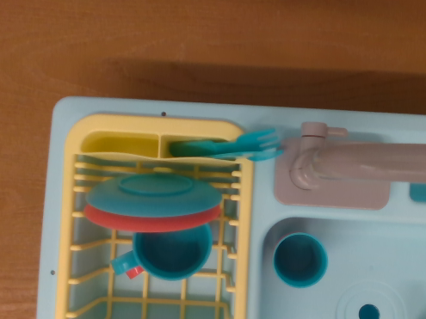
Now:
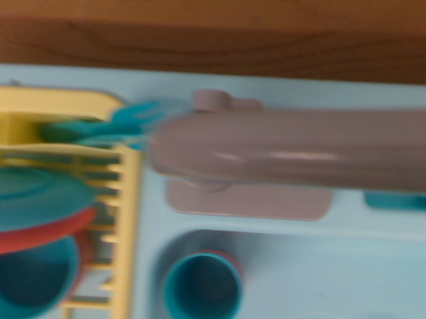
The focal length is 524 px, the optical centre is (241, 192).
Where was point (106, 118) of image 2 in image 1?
[231, 139]
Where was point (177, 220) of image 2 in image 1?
[282, 210]
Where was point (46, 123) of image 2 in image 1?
[180, 142]
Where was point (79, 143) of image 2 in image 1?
[211, 156]
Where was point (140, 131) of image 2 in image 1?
[260, 148]
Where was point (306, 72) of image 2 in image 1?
[354, 100]
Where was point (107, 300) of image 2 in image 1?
[213, 271]
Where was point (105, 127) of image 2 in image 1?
[231, 145]
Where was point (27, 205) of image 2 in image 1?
[188, 199]
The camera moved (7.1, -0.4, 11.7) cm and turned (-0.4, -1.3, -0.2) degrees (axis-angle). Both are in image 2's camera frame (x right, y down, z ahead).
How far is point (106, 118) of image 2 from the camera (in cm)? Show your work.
In image 1: (231, 139)
Lens distortion: small
With the camera's turn undone = (231, 139) rotated by (0.4, 1.3, 0.2) degrees = (243, 135)
Parallax in x = 243 - 106 = 137 px
Pixels from centre = 243 - 241 = 2 px
Depth = (focal length * move right - pixels from centre * move ahead) / parallax = (524 * 7.1 - 2 * 11.7) / 137 = (3720.4 - 23.4) / 137 = 3697 / 137 = 27.0 cm
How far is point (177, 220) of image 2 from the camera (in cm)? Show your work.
In image 1: (282, 210)
Lens distortion: small
With the camera's turn undone = (282, 210) rotated by (0.4, 1.3, 0.2) degrees = (294, 207)
Parallax in x = 294 - 177 = 117 px
Pixels from centre = 294 - 241 = 53 px
Depth = (focal length * move right - pixels from centre * move ahead) / parallax = (524 * 7.1 - 53 * 11.7) / 117 = (3720.4 - 620.1) / 117 = 3100.3 / 117 = 26.5 cm
